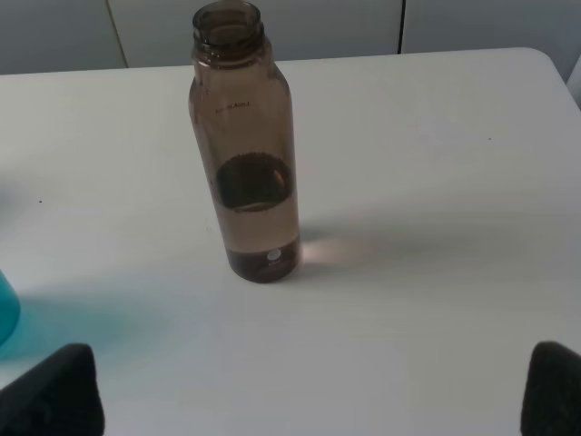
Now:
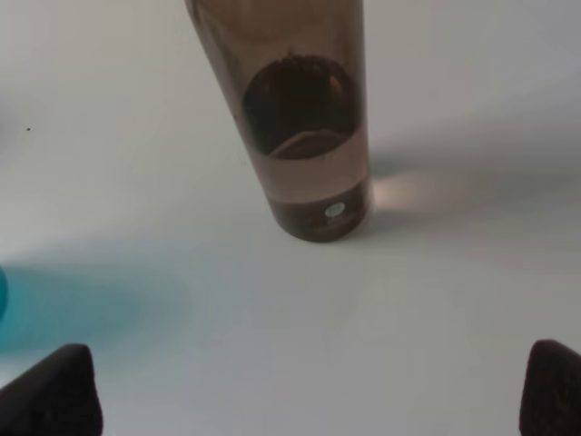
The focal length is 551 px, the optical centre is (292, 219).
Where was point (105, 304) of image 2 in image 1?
[97, 326]
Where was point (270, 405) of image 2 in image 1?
[220, 395]
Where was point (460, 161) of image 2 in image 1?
[364, 232]
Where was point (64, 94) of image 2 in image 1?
[72, 177]
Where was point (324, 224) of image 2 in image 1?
[266, 266]
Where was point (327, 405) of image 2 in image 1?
[263, 394]
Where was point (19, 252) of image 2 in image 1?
[29, 287]
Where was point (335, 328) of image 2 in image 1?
[271, 342]
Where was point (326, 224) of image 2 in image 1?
[268, 266]
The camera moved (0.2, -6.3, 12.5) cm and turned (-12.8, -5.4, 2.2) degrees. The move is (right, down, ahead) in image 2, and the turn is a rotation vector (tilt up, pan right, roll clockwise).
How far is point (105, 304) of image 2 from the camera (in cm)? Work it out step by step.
Same point in image 1: (97, 326)
Lens distortion: small
Without the rotation = (97, 326) rotated by (12.8, 5.4, -2.2) degrees = (159, 206)
Parallax in y = 206 − 304 = -98 px
Pixels from centre = 206 − 219 = -13 px
Depth = (focal length × move down − pixels from centre × move ahead) / parallax = (551 × (-6.3) − (-13) × 12.5) / (-98) = (-3471.3 − (-162.5)) / (-98) = -3308.8 / (-98) = 33.8 cm
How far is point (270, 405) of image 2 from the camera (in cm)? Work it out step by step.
Same point in image 1: (220, 395)
Lens distortion: small
Without the rotation = (220, 395) rotated by (12.8, 5.4, -2.2) degrees = (279, 267)
Parallax in y = 267 − 405 = -138 px
Pixels from centre = 267 − 219 = 48 px
Depth = (focal length × move down − pixels from centre × move ahead) / parallax = (551 × (-6.3) − 48 × 12.5) / (-138) = (-3471.3 − 600) / (-138) = -4071.3 / (-138) = 29.5 cm
